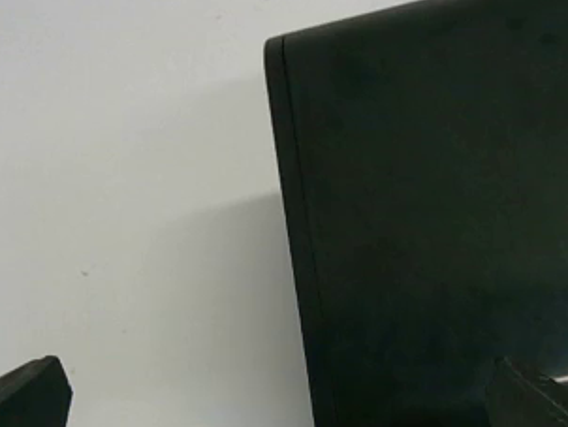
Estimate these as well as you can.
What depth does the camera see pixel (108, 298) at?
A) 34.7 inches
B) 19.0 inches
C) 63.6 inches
B

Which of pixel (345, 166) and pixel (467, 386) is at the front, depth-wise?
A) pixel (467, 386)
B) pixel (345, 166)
A

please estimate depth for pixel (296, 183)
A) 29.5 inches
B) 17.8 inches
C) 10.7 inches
C

